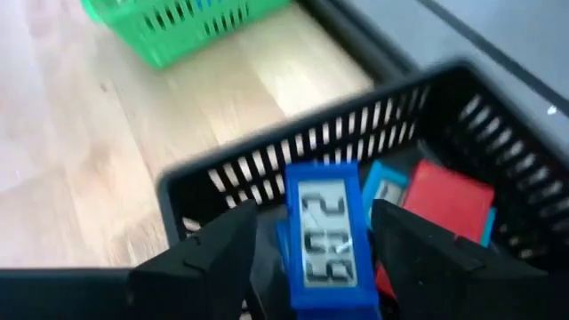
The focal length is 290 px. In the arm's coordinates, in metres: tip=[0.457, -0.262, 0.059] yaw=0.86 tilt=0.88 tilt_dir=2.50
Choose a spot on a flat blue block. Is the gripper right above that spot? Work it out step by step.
Flat blue block: pixel (324, 233)
Where the gripper would land: (313, 227)
Gap right in the image ≈ 0.005 m
Gap up in the image ≈ -0.002 m
Image right, in the arm's axes = (cos(yaw), sin(yaw)) = (cos(0.86), sin(0.86)) = (0.652, 0.758)
Image up, in the arm's axes = (-sin(yaw), cos(yaw)) = (-0.758, 0.652)
Move = gap right × image right + gap up × image up = 0.005 × (0.652, 0.758) + (-0.002) × (-0.758, 0.652) = (0.005, 0.002) m
Target = tip + move = (0.457, -0.262) + (0.005, 0.002) = (0.462, -0.260) m
Distance to move = √(0.005² + 0.002²) = 0.005 m
Lined up (within 0.02 m)? 0.005 < 0.02, so yes
